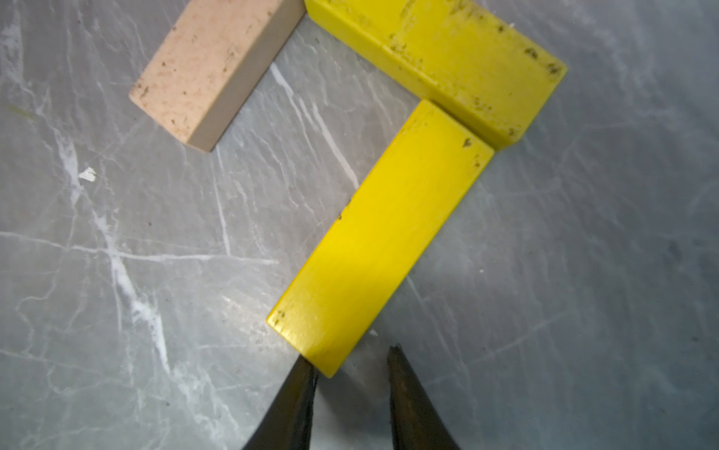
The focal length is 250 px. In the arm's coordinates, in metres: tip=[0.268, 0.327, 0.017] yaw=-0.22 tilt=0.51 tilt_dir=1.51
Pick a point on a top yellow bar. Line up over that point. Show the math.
Top yellow bar: pixel (455, 55)
Where the gripper would land: (354, 356)
Gap right in the picture ≈ 0.035 m
Gap up in the picture ≈ 0.103 m
Picture right, in the arm's axes = (cos(yaw), sin(yaw)) = (cos(-0.22), sin(-0.22)) = (0.976, -0.218)
Picture up, in the arm's axes = (-sin(yaw), cos(yaw)) = (0.218, 0.976)
Move = gap right × picture right + gap up × picture up = 0.035 × (0.976, -0.218) + 0.103 × (0.218, 0.976) = (0.057, 0.093) m
Target = tip + move = (0.268, 0.327) + (0.057, 0.093) = (0.325, 0.420) m
Distance to move = √(0.057² + 0.093²) = 0.109 m
Lined up to begin with (within 0.02 m)? 0.109 ≥ 0.02, so no
